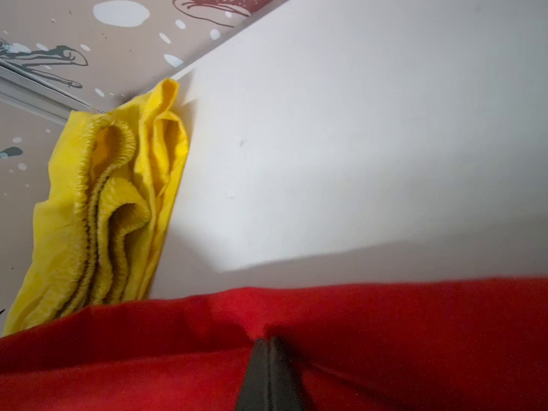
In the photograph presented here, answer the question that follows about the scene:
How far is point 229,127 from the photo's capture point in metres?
0.159

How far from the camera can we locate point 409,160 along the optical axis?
0.284 ft

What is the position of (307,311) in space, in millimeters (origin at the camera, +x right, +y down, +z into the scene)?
(11, 35, 88)

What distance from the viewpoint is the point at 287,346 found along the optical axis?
9.0 centimetres

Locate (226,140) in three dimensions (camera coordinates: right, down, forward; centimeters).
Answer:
(-3.0, -3.8, 15.8)

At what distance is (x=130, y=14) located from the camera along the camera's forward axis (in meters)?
0.239

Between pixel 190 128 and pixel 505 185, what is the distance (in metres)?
0.184

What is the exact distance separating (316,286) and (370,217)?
0.104ft

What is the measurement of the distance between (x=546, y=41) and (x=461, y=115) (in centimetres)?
2.5

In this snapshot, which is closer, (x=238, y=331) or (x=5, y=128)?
(x=238, y=331)

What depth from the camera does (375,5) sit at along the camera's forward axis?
0.360ft

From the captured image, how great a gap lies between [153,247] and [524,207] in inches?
7.58

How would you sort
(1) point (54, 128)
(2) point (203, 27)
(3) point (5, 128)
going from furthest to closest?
(1) point (54, 128)
(3) point (5, 128)
(2) point (203, 27)

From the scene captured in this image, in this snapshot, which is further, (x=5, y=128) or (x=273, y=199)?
(x=5, y=128)

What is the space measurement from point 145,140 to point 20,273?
0.409 m

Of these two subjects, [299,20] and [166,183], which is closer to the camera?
[299,20]

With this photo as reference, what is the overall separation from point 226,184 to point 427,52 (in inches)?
4.25

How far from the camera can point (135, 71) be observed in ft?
1.045

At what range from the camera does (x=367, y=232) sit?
9.0cm

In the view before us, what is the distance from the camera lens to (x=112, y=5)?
0.234 metres

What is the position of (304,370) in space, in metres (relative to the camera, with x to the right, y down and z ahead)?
(0.010, 0.051, 0.084)

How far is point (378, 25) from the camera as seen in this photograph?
0.106 meters

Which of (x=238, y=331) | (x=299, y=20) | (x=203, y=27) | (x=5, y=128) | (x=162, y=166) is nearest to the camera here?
(x=238, y=331)
